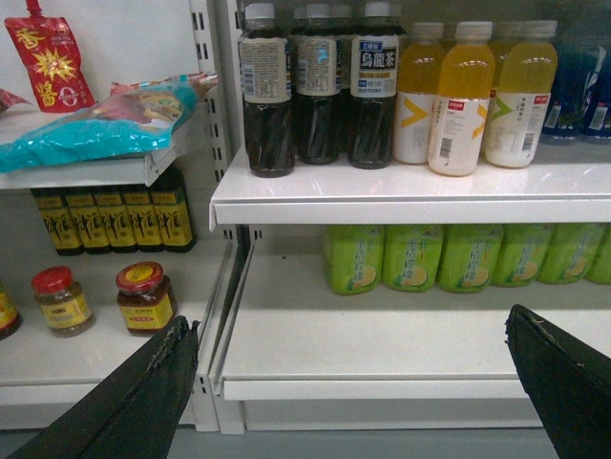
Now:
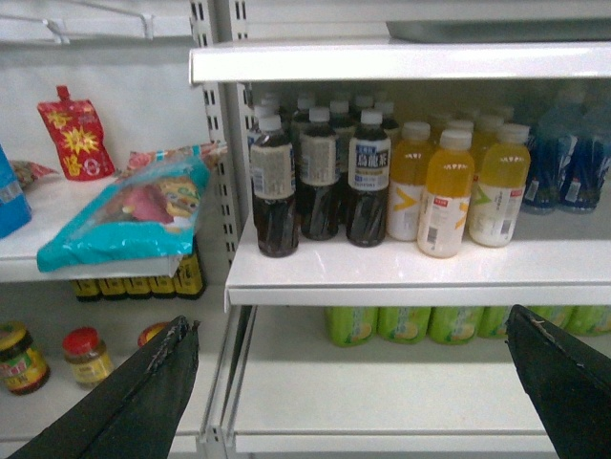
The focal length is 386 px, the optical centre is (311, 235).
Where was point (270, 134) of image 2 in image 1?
[262, 24]
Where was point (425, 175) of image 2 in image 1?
[437, 80]
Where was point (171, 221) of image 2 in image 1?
[148, 122]
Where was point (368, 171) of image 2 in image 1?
[373, 73]
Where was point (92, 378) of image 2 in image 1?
[66, 322]
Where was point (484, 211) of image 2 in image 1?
[504, 125]
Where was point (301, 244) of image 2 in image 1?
[297, 167]
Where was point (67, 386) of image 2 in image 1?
[39, 334]
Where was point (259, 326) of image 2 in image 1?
[252, 277]
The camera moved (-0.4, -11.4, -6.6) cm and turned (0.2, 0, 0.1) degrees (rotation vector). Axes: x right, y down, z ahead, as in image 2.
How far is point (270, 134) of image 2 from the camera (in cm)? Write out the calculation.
In image 1: (262, 24)
Lens distortion: small
With the camera's turn undone = (262, 24) rotated by (-0.2, 0, -0.1) degrees = (262, 26)
Shift in y = 26 - 134 = -108 px
Pixels from centre = 26 - 235 = -209 px
Depth = (focal length × move down - pixels from centre × move ahead) / shift = (386 × (-11.4) - (-209) × (-6.6)) / (-108) = (-4400.4 - 1379.4) / (-108) = -5779.8 / (-108) = 53.5 cm
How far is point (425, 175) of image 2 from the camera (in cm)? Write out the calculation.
In image 1: (437, 80)
Lens distortion: small
With the camera's turn undone = (437, 80) rotated by (-0.2, 0, -0.1) degrees = (437, 81)
Shift in y = 81 - 175 = -94 px
Pixels from centre = 81 - 235 = -154 px
Depth = (focal length × move down - pixels from centre × move ahead) / shift = (386 × (-11.4) - (-154) × (-6.6)) / (-94) = (-4400.4 - 1016.4) / (-94) = -5416.8 / (-94) = 57.6 cm
